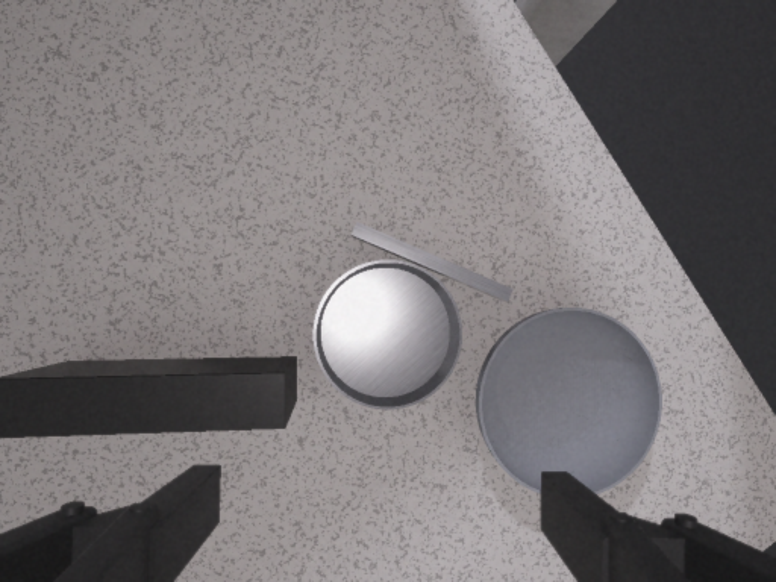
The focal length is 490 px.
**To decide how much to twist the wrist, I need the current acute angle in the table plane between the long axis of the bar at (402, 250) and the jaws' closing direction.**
21 degrees.

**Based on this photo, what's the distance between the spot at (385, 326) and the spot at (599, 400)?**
20.1 cm.

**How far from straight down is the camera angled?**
6 degrees.

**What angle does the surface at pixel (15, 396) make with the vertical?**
90 degrees.

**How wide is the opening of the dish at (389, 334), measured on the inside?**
11.6 cm.

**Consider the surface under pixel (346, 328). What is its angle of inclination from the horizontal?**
0 degrees.

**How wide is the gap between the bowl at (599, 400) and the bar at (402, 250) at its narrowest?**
2.1 cm.

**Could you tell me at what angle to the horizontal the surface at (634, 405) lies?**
60 degrees.

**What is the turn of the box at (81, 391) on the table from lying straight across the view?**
0 degrees.

